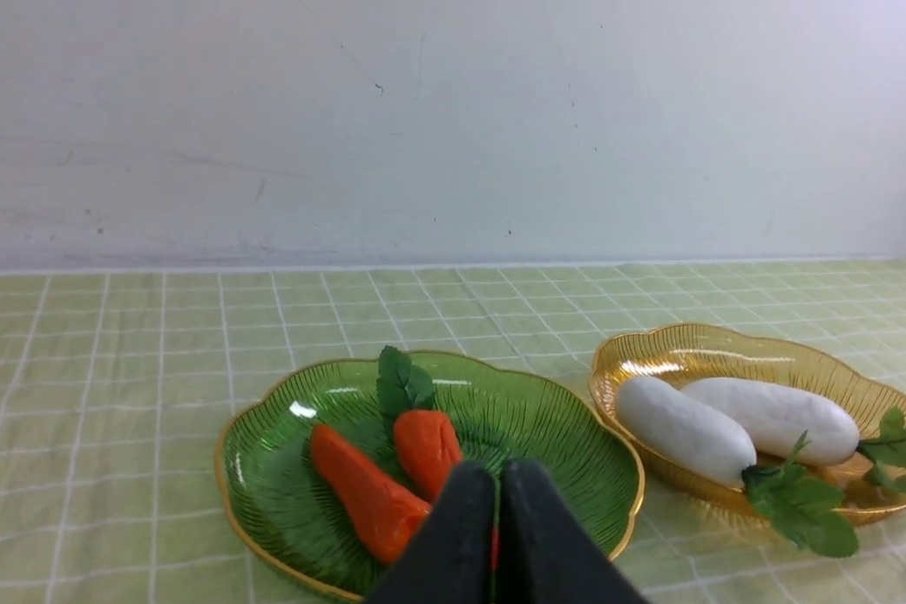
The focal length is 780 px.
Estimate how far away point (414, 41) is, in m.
0.74
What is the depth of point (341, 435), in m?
0.51
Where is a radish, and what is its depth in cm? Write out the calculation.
Position in the image: (679, 428)
Edge pixels: (632, 378), (840, 515)
Apparent size = √((840 − 632)² + (515 − 378)²) = 249 px
Physical size ≈ 15.6 cm
Depth = focal length × physical size / apparent size = 780 × 15.6 / 249 = 48.9 cm
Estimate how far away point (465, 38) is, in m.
0.76
